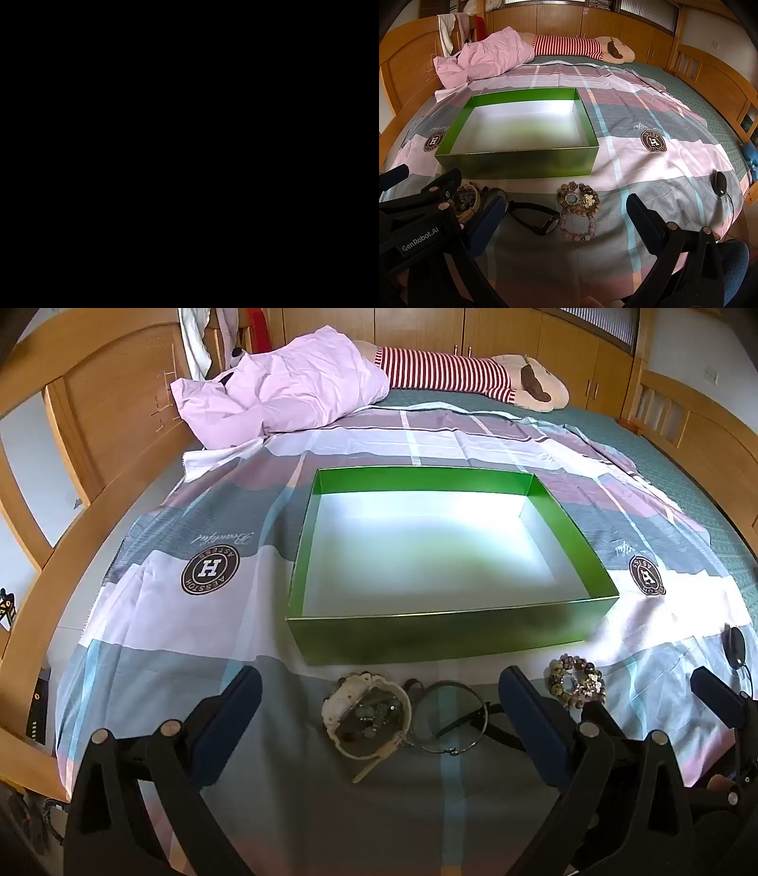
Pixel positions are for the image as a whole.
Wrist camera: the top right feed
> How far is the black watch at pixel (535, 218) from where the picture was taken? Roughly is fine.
20 cm.
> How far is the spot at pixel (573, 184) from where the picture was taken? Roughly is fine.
24 cm.
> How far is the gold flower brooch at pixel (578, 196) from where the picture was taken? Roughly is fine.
23 cm.
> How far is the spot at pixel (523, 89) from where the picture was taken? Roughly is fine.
31 cm.
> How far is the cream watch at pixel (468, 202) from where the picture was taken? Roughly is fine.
19 cm.
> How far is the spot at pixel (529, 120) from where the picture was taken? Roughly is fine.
35 cm.
